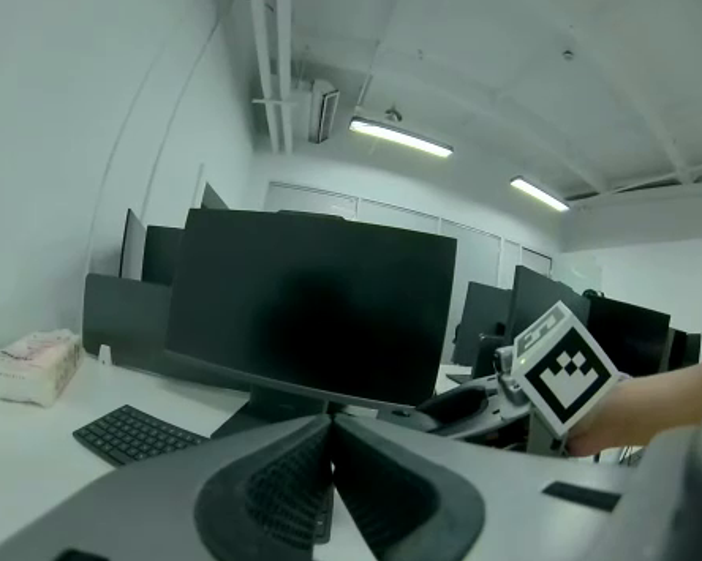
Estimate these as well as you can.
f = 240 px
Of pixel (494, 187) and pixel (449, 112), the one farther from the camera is pixel (494, 187).
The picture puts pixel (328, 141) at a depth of 312 cm.
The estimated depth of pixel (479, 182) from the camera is 349 cm.
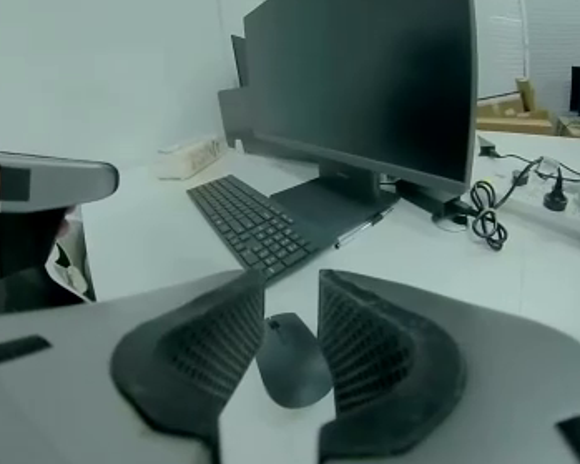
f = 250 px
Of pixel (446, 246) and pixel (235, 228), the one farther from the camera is pixel (235, 228).
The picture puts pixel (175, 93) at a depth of 98 cm.
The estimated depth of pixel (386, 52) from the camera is 24 cm.
